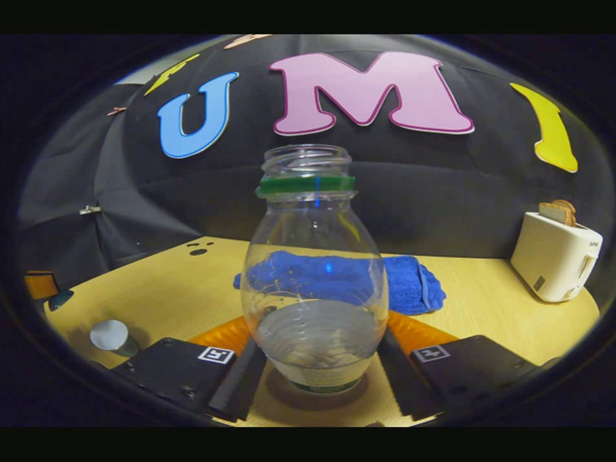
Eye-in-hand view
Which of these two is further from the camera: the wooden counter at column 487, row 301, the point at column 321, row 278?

The wooden counter at column 487, row 301.

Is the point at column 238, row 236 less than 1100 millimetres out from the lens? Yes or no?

Yes.

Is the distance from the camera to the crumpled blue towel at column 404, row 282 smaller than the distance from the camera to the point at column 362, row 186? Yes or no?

Yes.

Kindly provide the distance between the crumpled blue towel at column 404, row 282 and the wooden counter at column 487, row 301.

Around 170 millimetres.

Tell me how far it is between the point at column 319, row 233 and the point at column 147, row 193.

Around 716 millimetres.

